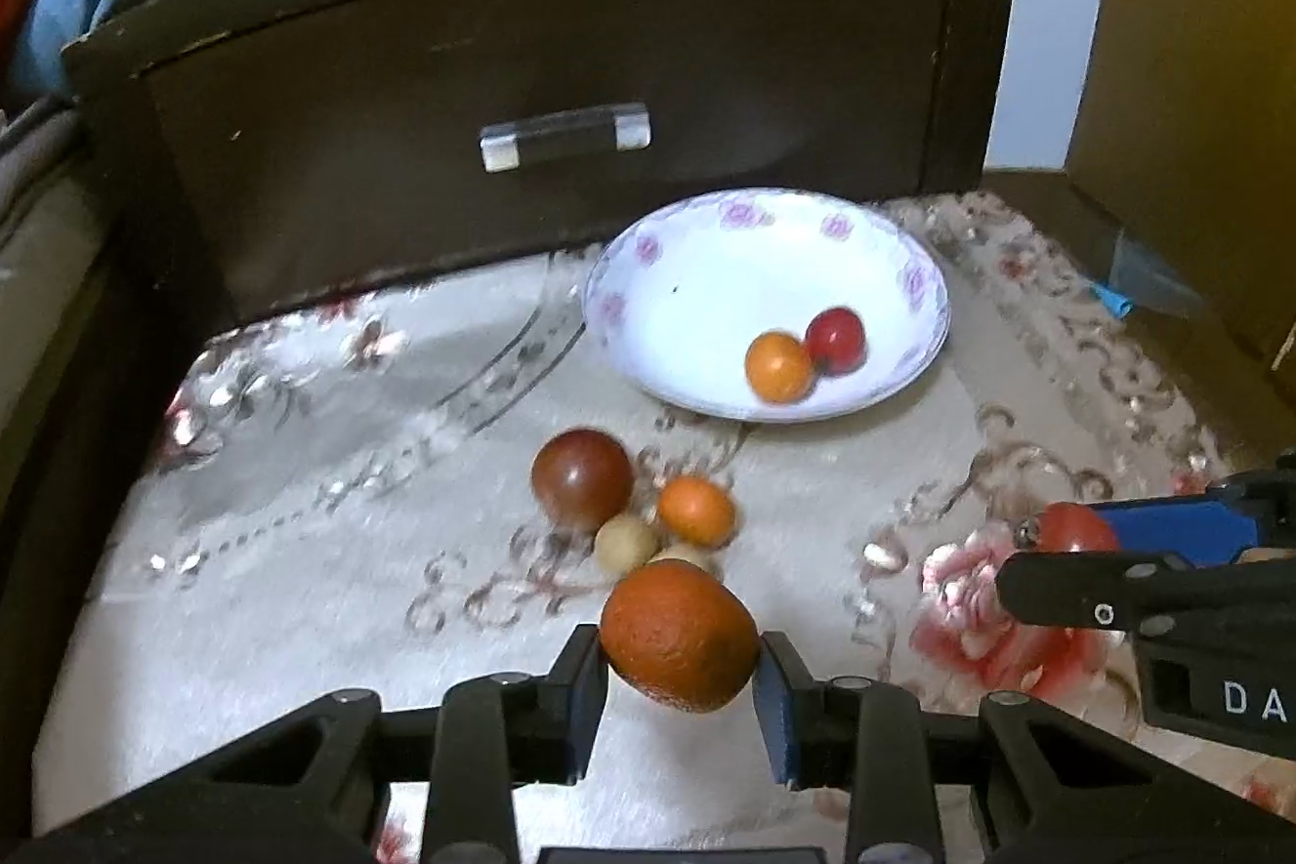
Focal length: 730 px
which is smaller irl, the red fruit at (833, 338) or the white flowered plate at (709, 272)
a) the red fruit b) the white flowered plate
a
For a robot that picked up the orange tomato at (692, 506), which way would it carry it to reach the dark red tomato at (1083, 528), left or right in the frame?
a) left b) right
b
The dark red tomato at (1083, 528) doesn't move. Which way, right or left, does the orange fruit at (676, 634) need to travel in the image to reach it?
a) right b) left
a
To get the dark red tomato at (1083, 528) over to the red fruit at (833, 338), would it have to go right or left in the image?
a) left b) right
a
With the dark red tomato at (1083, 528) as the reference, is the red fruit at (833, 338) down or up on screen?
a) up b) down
a
